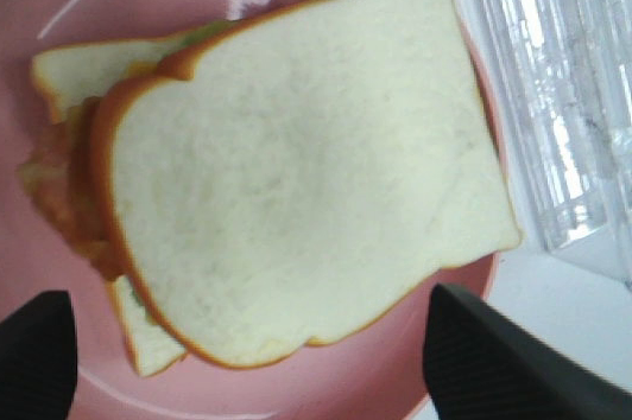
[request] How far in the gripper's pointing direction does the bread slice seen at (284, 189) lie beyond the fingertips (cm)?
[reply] about 5.7 centimeters
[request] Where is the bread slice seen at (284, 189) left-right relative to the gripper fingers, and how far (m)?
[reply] 0.011 meters to the right
